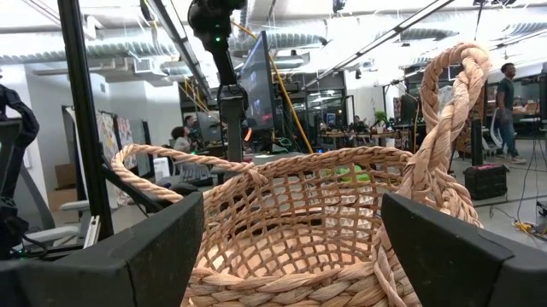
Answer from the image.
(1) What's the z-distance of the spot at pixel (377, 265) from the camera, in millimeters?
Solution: ~148 millimeters.
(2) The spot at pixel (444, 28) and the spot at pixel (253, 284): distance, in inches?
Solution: ~243.7 inches.
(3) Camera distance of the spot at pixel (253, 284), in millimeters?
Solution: ~151 millimeters.
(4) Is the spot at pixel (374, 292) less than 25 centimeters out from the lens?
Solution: Yes.
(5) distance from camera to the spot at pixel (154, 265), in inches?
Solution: ~2.7 inches.
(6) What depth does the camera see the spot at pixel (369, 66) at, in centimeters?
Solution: ~548.3 centimeters.
